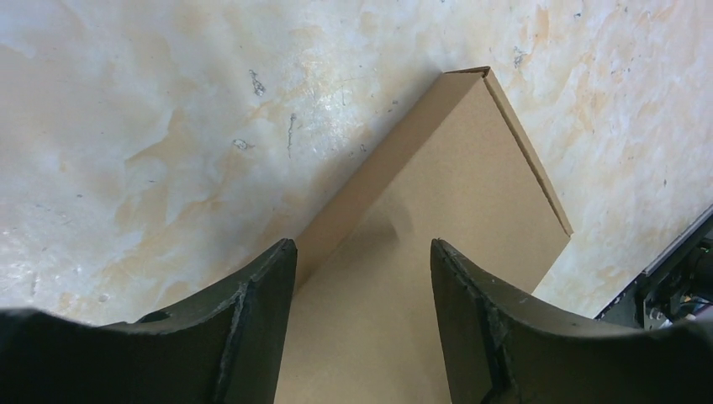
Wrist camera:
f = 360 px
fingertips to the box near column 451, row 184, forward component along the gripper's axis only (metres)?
0.03 m
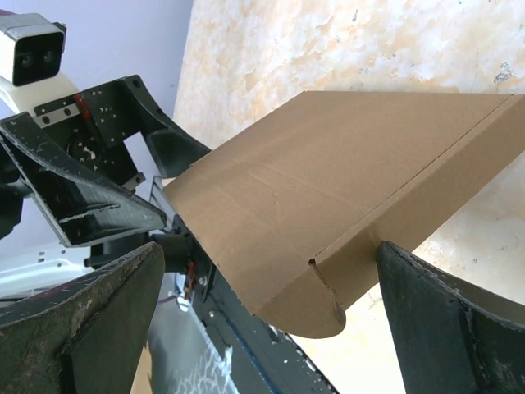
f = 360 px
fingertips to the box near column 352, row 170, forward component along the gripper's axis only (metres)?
0.04 m
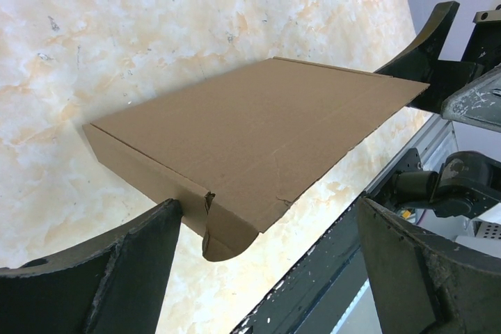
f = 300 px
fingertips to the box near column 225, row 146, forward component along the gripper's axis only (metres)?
0.03 m
